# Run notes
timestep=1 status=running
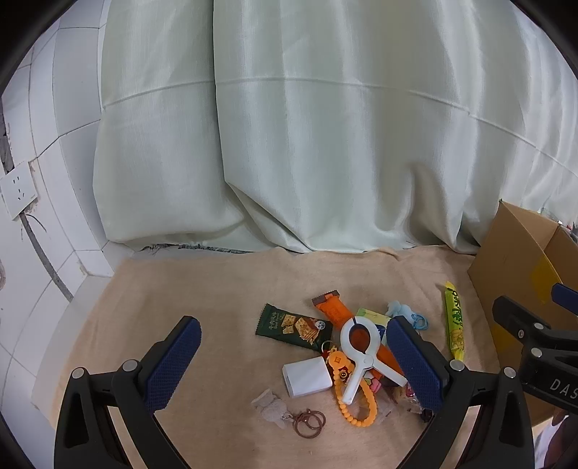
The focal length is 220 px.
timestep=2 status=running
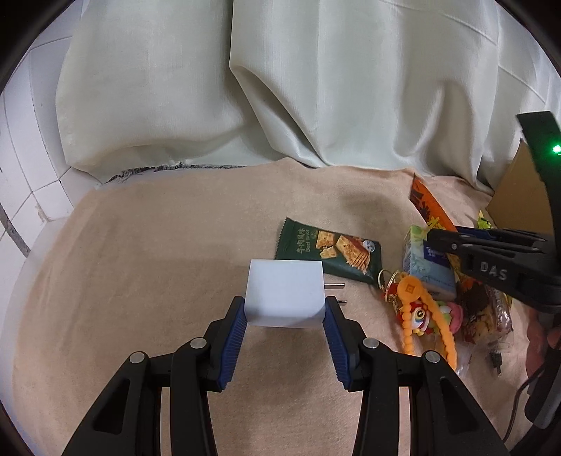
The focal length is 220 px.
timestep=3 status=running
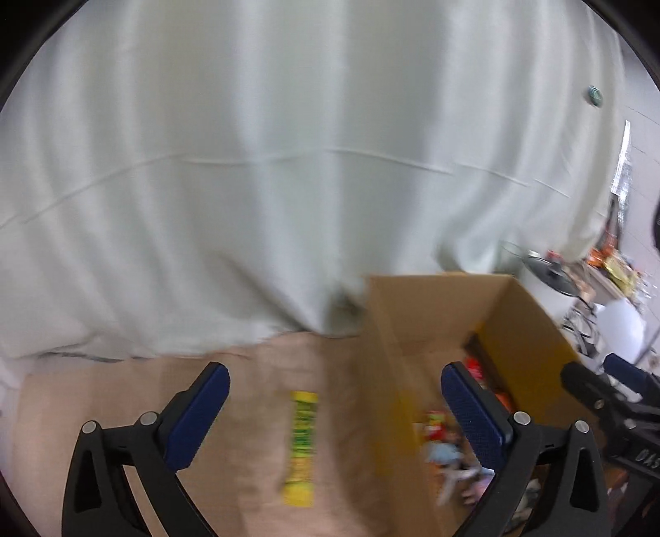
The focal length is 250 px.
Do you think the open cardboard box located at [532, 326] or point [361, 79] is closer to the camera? point [361, 79]
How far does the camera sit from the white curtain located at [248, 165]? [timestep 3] 7.8 inches
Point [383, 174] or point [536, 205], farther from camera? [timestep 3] point [536, 205]
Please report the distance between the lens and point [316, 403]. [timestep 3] 12.7 inches
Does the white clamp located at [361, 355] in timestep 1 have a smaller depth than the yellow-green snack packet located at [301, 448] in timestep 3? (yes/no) yes
